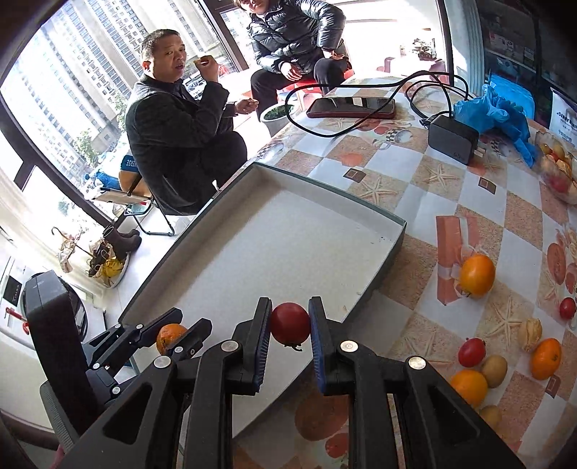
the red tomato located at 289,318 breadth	2 cm
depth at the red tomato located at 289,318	10 cm
